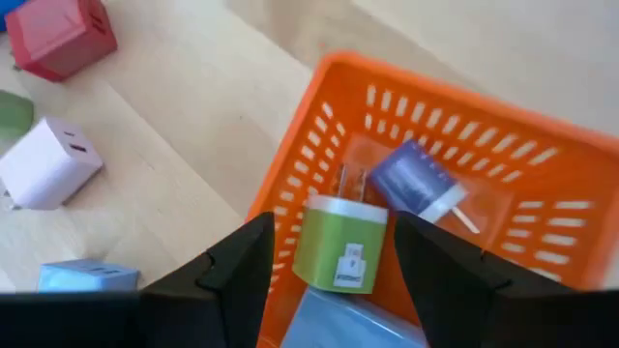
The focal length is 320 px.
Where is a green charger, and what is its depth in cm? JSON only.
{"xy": [340, 246], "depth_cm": 12.5}
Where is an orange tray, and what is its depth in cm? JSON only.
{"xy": [504, 164], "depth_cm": 13.8}
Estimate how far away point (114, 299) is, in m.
0.035
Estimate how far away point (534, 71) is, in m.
0.161
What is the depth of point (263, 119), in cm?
19.0
